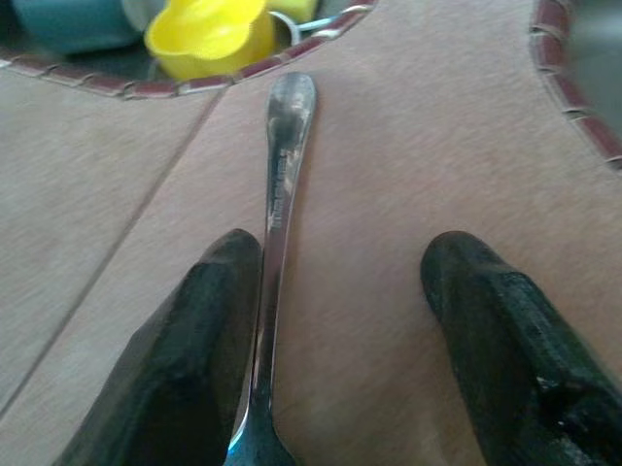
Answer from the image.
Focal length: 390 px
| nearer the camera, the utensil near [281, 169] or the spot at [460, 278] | the spot at [460, 278] |
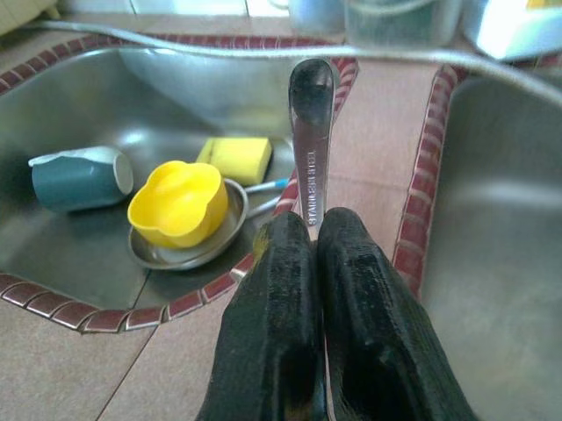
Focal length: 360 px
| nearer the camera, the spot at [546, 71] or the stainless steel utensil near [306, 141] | the stainless steel utensil near [306, 141] |
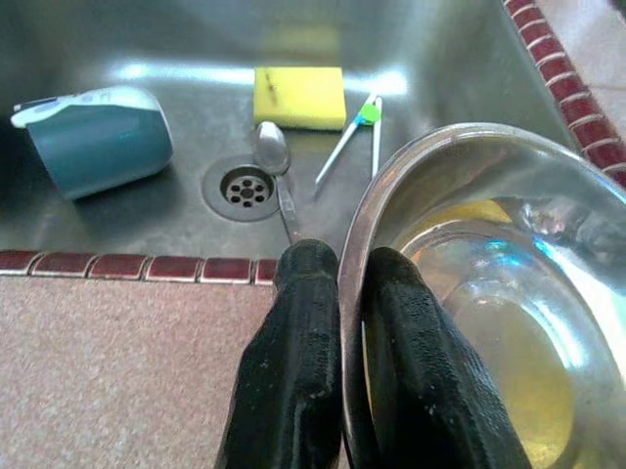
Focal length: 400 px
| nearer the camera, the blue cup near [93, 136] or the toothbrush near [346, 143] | the blue cup |
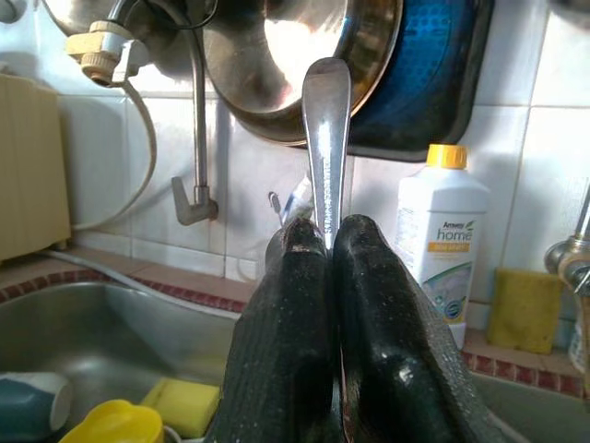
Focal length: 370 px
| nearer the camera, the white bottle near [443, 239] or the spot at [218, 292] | the white bottle near [443, 239] |
